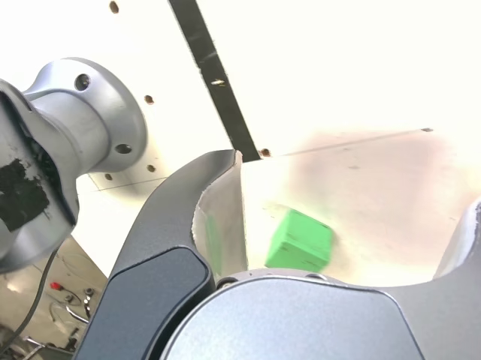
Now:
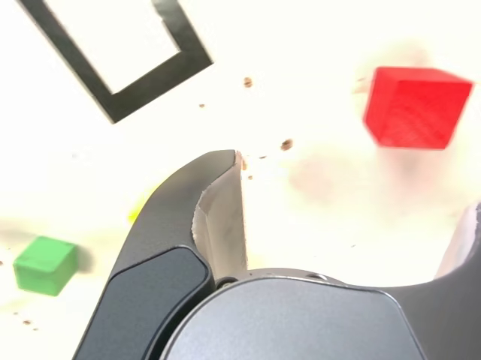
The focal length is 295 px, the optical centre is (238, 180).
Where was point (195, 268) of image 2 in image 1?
on the gripper
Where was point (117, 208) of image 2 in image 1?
[429, 202]
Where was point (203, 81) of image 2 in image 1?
out of view
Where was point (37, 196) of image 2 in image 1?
[326, 165]
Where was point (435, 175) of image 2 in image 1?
out of view
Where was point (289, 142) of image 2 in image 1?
out of view
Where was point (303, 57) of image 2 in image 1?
out of view
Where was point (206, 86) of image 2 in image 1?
out of view
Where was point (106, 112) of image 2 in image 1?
out of view
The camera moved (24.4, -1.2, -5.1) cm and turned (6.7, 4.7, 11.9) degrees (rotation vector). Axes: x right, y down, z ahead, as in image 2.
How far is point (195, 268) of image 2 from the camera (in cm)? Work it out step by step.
In image 1: it moves with the camera, so can't triangulate
Depth by eye ≈ 6.9 cm
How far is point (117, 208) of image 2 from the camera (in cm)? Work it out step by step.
In image 1: (429, 202)
Lens distortion: small
Corrected for the turn = (429, 202) rotated by (-6.7, -4.7, -11.9) degrees = (402, 199)
Disparity in x = 402 - 117 = 285 px
Pixels from centre = 402 - 238 = 164 px
Depth = (focal length * move right - pixels from centre * move ahead) / disparity = (295 * 24.4 - 164 * (-5.1)) / 285 = (7198 - (-836.4)) / 285 = 8034.4 / 285 = 28.2 cm
